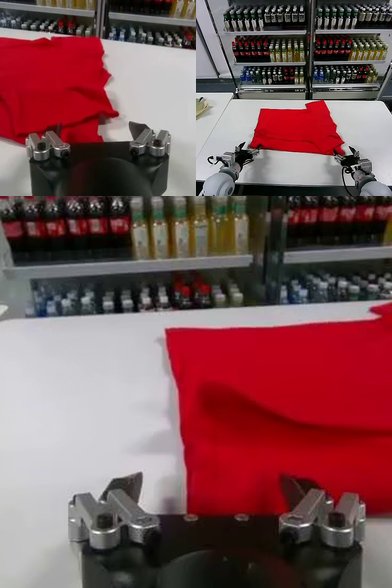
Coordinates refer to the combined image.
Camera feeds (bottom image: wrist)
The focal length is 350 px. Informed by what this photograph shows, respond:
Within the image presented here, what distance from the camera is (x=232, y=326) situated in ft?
1.677

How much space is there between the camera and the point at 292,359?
1.367 feet

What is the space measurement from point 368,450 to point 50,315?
1.275m

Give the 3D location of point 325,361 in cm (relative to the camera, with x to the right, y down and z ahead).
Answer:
(15.1, -3.5, 41.4)

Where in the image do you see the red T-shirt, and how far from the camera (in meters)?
(358,398), 0.346 meters

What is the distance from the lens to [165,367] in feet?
1.350

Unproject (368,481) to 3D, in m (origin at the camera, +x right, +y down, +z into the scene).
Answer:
(0.121, 0.063, 0.247)

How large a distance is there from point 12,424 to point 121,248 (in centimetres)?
108.7

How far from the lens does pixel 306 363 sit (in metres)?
0.409

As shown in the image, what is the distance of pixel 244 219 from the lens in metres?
1.242

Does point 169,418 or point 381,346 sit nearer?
point 169,418

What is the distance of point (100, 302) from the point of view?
1359mm

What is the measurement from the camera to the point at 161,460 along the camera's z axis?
28.0cm

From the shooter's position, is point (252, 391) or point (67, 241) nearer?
point (252, 391)

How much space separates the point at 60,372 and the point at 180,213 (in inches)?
39.74

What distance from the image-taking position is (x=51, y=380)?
1.276ft

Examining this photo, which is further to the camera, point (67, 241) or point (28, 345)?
point (67, 241)

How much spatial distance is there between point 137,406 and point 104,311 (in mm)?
1069
